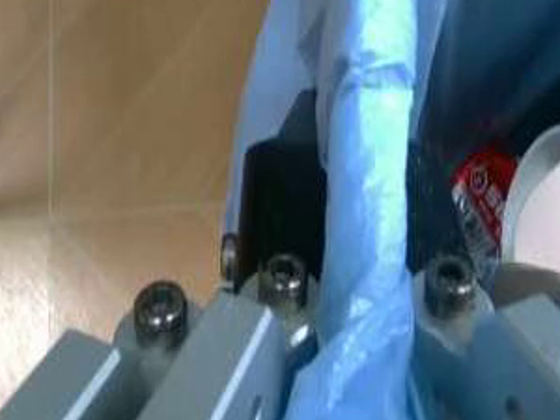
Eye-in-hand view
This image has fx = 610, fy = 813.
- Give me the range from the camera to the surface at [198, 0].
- ~849 mm
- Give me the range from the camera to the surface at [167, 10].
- ~837 mm
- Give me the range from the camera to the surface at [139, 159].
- ~800 mm
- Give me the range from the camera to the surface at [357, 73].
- ~113 mm
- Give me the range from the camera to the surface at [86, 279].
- ~766 mm
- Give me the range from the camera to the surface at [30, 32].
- ~795 mm
